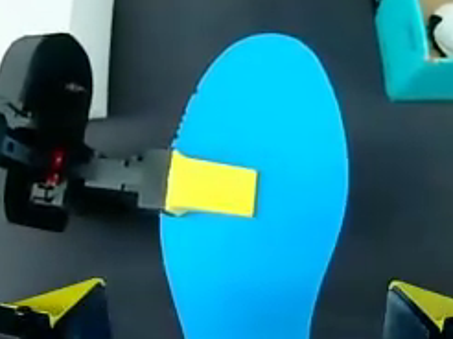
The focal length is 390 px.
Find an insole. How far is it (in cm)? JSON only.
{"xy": [243, 277], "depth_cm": 17.7}
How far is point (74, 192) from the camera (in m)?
0.176
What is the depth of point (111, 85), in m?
0.555
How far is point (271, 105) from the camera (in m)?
0.194
